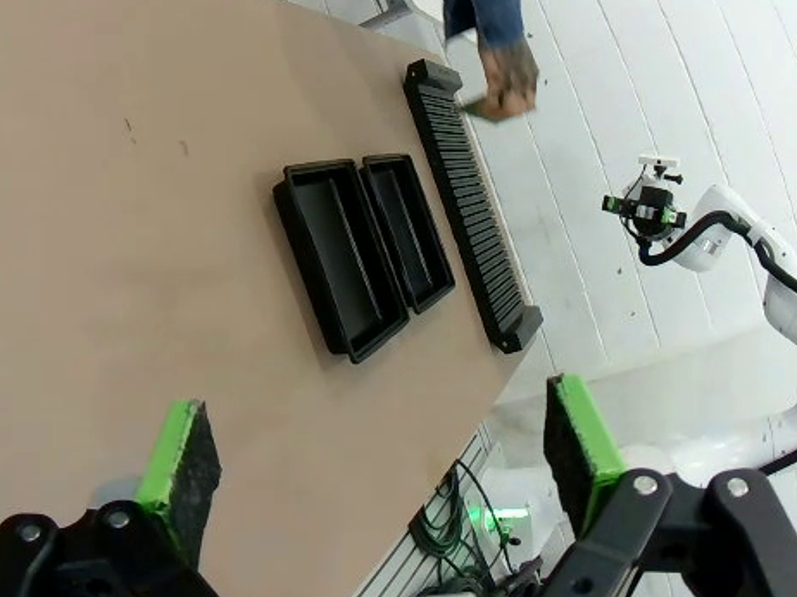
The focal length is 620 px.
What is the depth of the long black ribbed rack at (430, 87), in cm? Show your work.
Actual span ~ 48.0 cm
Opposite edges: (424, 61), (521, 347)
Span in pixels = sqrt((521 - 424)**2 + (347 - 61)**2) = 302 px
Distance = focal length * actual span / span in pixels = 620 * 48.0 / 302 = 98.5 cm
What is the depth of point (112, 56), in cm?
43.1
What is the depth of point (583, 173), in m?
2.034
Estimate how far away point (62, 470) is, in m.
0.293
